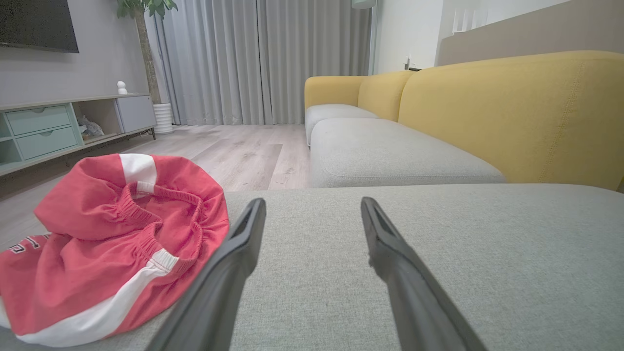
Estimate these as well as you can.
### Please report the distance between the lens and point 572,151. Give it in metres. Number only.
0.61

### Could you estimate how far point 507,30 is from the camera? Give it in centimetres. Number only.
110

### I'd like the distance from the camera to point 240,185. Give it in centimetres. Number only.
147

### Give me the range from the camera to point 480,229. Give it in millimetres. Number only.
314

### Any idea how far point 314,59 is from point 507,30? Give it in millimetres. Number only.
2746

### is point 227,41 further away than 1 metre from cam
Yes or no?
yes

